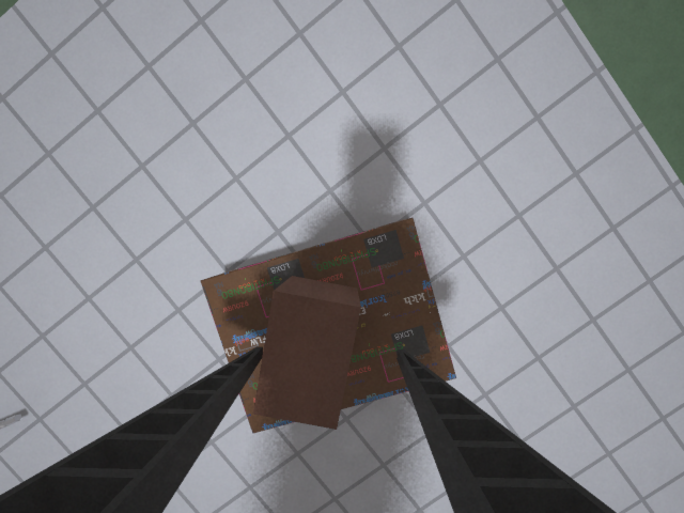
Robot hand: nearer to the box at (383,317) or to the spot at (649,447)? box at (383,317)
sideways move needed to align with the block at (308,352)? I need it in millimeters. left 9
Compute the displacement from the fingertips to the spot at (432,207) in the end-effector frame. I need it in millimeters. right 77; up 93; forward 57
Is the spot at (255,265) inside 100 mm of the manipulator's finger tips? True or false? true
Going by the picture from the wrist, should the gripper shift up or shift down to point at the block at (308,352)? up
